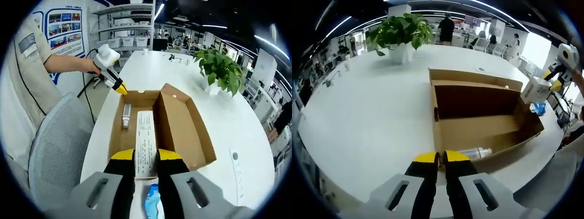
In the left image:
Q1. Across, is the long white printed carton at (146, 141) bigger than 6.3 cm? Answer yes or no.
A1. No

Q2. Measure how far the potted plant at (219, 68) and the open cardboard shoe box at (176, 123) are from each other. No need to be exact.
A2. 42 cm

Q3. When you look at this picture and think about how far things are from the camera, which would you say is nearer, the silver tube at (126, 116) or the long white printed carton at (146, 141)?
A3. The long white printed carton

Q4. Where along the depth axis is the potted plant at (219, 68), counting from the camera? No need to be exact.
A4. 38 cm

